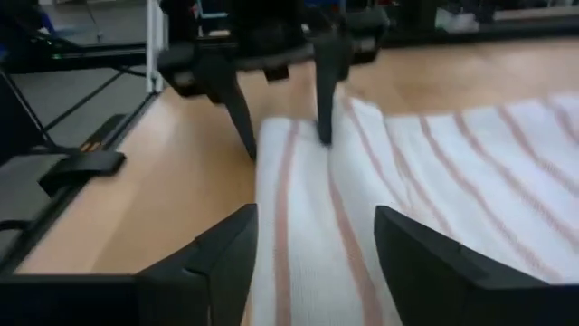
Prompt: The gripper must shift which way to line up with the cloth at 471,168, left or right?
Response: right

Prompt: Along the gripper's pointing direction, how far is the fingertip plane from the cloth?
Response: ~9.8 cm

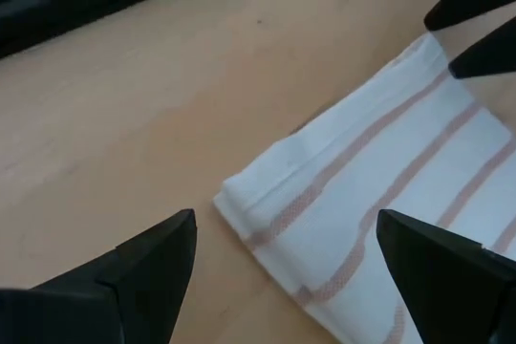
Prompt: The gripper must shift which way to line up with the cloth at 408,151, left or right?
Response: right

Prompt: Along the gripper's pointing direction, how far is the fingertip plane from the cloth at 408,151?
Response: ~7.9 cm

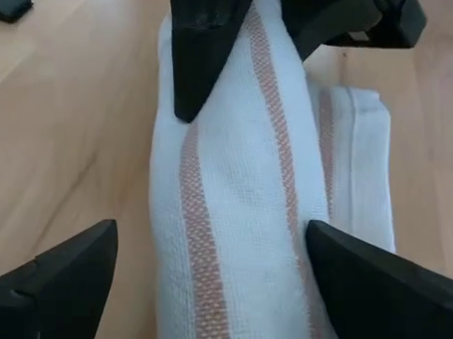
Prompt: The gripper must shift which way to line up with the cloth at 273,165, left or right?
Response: right

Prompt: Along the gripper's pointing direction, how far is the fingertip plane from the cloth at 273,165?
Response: ~0.6 cm

